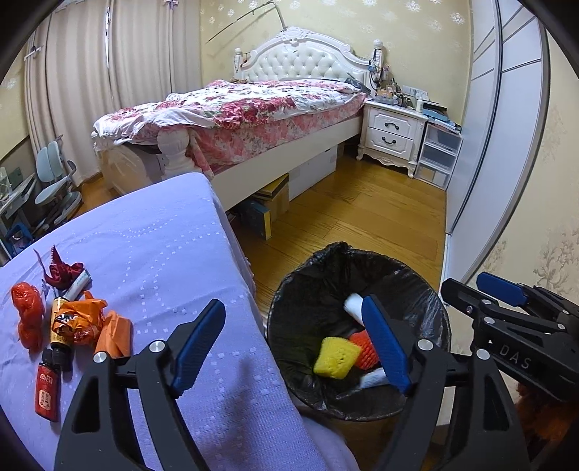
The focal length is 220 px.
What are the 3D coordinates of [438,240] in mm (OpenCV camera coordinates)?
(865, -20, 1099)

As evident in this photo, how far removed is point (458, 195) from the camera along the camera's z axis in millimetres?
1087

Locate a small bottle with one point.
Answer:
[58, 326]

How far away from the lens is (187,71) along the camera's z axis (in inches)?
84.59

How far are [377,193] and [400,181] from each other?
0.351 metres

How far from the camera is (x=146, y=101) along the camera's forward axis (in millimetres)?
1937

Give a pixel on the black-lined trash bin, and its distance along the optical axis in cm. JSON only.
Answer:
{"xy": [362, 253], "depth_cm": 36.9}

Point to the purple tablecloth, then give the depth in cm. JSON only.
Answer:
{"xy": [144, 253], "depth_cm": 19.5}

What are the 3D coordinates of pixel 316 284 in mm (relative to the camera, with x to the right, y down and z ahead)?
(42, 67, 360)

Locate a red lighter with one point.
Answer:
(45,391)

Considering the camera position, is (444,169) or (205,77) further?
(205,77)

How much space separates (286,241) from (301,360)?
0.810 meters

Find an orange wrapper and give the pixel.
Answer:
(83,319)

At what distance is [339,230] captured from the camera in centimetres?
115.1

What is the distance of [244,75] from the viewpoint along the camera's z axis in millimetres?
2261

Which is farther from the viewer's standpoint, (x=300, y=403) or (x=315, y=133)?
(x=315, y=133)

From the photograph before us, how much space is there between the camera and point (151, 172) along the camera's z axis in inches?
28.59

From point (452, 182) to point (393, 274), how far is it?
1.544 metres

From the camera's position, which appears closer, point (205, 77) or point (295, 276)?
point (295, 276)

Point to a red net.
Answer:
(27, 319)

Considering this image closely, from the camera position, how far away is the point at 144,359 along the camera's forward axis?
0.200 feet

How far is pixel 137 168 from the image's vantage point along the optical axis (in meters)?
0.773

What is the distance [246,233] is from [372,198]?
85.5 cm
